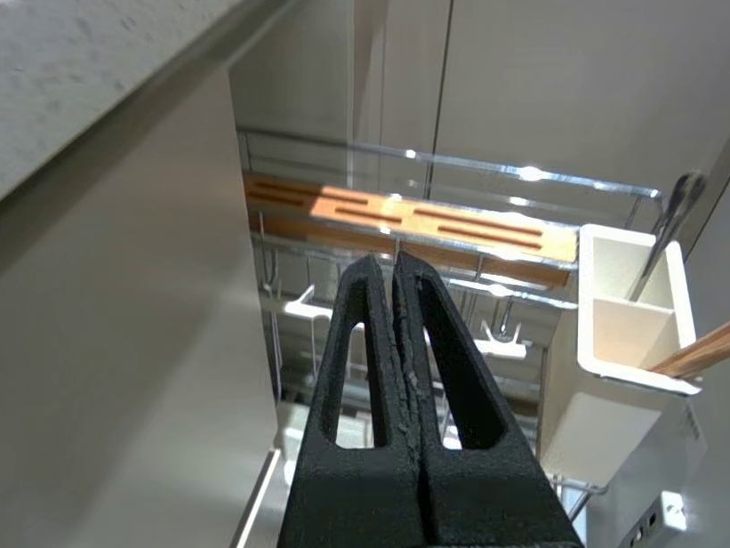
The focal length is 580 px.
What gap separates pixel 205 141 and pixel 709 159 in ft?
1.839

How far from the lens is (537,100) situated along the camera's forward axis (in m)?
0.624

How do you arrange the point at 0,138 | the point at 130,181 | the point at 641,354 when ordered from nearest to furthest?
1. the point at 0,138
2. the point at 130,181
3. the point at 641,354

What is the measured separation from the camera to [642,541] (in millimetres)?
599

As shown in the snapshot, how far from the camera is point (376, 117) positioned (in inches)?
26.76

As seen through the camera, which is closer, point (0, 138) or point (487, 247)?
point (0, 138)

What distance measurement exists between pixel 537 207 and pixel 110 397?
586 mm

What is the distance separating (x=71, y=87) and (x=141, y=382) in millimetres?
146

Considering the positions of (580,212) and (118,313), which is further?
(580,212)

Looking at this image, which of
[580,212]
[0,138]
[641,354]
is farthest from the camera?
[580,212]

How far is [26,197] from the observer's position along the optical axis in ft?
0.559

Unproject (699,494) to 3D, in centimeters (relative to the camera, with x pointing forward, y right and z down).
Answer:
(52.9, 30.5, 20.2)

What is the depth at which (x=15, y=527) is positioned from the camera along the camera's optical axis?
0.187 m

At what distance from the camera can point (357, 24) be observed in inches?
22.36

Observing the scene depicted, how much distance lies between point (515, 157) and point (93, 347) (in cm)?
56.1

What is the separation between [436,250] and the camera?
528mm

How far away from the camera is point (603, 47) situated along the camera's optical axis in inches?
22.58

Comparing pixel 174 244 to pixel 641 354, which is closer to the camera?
pixel 174 244

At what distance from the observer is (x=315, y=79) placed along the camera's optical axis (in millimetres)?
608

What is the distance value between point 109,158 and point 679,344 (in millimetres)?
408

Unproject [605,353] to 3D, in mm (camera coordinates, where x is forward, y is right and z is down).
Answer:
(488, 201, 67)

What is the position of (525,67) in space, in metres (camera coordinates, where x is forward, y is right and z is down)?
(0.603, 0.163, -0.211)

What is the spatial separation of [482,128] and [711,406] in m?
0.362
